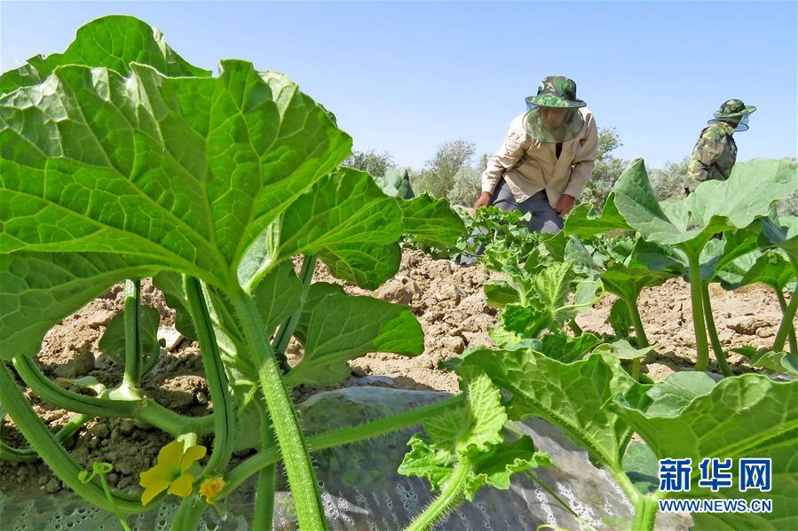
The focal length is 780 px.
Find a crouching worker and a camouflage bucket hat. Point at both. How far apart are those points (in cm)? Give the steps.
Crouching worker: at (543, 157), depth ≈ 431.7 cm
Camouflage bucket hat: at (554, 111), depth ≈ 408.8 cm
Difference in the image plane ≈ 21.1 cm
Depth difference = 431.7 - 408.8 = 22.9 cm
Distance = √(difference in the image plane² + depth difference²) = √(21.1² + 22.9²) = 31.1 cm
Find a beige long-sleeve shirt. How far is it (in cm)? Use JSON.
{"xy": [543, 163], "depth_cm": 435.3}
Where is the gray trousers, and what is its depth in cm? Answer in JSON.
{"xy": [532, 206], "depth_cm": 446.5}
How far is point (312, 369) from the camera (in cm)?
183.8
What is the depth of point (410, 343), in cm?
186.8
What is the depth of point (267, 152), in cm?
157.9
